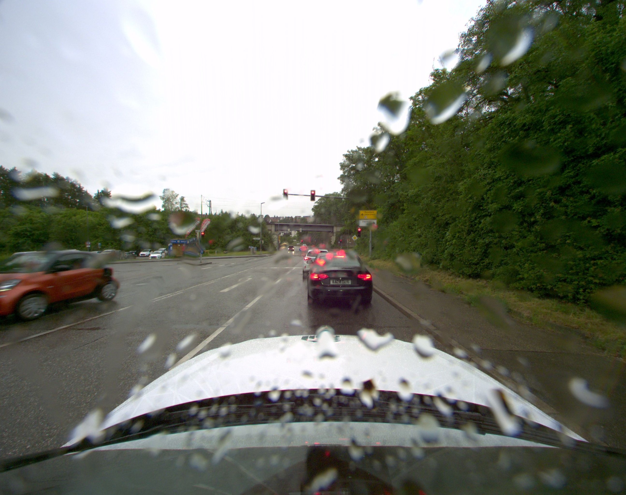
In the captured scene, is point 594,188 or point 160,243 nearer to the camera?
point 594,188

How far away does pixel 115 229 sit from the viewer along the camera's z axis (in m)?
54.6

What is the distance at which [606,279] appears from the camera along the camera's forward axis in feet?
13.8

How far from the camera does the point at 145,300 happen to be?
705 cm

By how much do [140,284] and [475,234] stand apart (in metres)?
11.6

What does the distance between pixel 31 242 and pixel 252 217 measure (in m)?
46.1

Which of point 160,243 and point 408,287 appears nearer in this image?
point 408,287

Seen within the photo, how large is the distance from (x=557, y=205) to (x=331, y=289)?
522 cm

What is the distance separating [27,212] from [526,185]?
392 feet

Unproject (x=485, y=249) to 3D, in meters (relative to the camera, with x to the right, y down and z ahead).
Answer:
(5.44, 0.12, 7.59)

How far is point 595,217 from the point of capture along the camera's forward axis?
4393 millimetres

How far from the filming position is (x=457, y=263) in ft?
28.7

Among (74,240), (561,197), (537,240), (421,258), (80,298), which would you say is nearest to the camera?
(561,197)

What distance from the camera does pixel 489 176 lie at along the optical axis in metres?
6.68

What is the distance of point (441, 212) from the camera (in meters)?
10.2

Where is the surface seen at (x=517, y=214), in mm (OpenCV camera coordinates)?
(5193, -820, 6072)

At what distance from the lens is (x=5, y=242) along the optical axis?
47.6m

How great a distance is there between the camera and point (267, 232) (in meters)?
68.0

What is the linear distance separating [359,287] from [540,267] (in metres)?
4.08

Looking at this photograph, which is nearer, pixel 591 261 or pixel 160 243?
pixel 591 261

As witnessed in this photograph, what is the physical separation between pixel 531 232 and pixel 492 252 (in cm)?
152

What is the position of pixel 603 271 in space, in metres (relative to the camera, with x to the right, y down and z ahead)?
(5.17, 0.44, 4.24)

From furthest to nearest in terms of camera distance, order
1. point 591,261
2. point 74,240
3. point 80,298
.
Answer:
point 74,240, point 80,298, point 591,261
